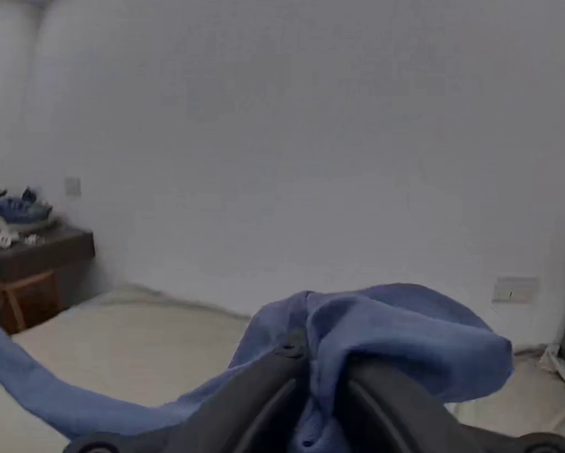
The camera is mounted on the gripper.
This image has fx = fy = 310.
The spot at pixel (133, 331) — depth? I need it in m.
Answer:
1.118 m
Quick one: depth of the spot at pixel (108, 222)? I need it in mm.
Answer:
1525 mm
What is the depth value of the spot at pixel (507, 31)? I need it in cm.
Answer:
71.8 cm
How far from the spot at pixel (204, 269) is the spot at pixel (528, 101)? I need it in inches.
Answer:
55.4 in
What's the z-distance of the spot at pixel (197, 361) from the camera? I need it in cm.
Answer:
97.9 cm
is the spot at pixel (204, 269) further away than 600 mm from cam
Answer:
yes
